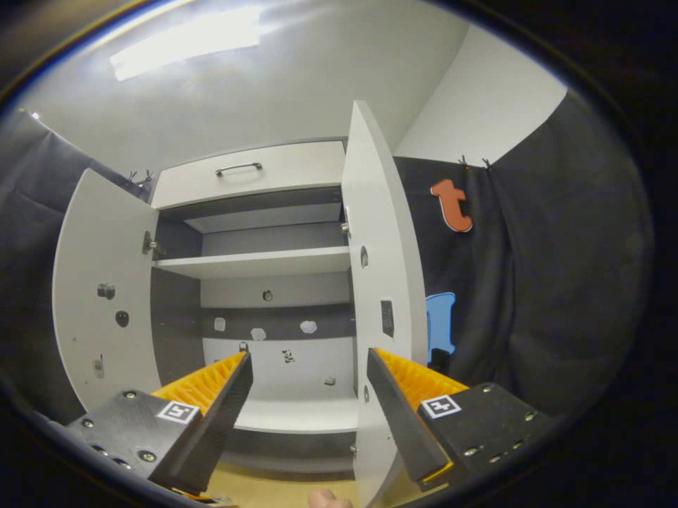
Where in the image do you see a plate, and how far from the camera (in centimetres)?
I can't find the plate in this picture.

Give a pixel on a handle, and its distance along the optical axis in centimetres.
x=238, y=168, 47.6 cm

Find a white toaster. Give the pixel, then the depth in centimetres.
I don't see a white toaster.

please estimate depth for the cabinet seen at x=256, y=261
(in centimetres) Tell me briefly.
About 45.8 cm from the camera.

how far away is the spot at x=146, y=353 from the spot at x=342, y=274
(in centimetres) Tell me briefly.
The distance is about 64.1 cm.

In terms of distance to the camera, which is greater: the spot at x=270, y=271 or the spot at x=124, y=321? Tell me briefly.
I'd go with the spot at x=270, y=271.

